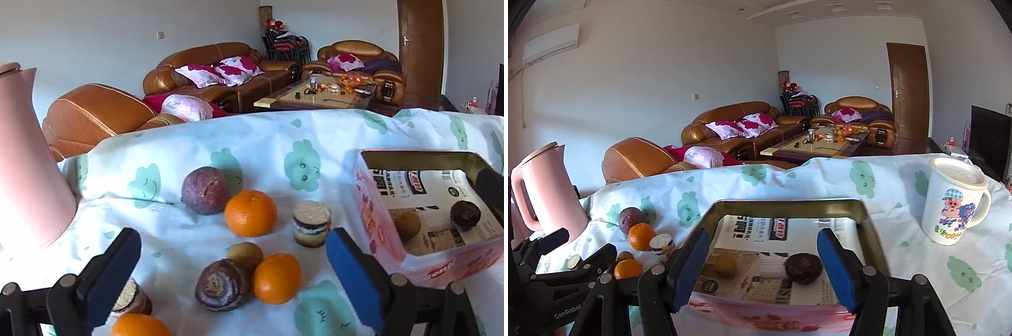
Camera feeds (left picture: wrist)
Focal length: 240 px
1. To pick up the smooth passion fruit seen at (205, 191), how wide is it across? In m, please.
0.047 m
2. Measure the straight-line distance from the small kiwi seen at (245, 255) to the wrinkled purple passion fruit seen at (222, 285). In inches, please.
1.3 in
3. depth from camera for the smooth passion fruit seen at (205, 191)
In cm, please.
22.1 cm
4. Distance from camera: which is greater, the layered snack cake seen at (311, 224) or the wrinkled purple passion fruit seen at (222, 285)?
The layered snack cake
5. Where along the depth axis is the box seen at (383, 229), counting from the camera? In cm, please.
15.1 cm
